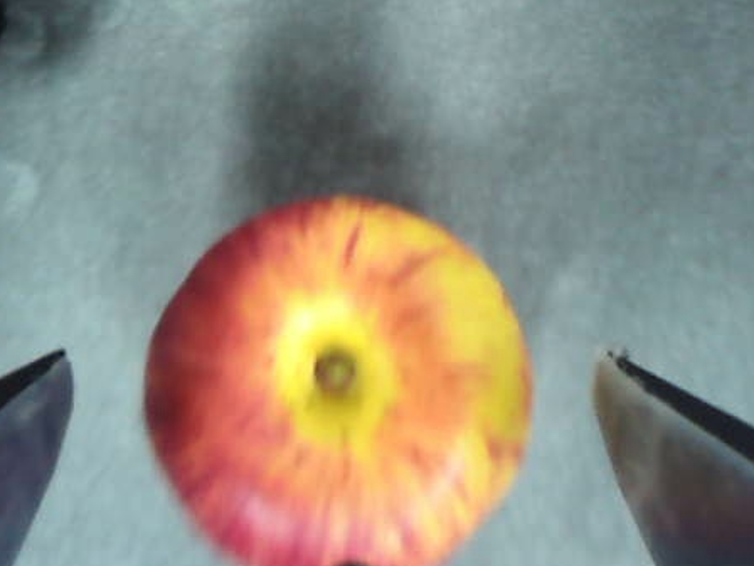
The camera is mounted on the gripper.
* **camera range to the apple:** 12.9 centimeters
* **wrist-cam end effector alignment to the apple:** left: 0.1 centimeters; up: 0.3 centimeters
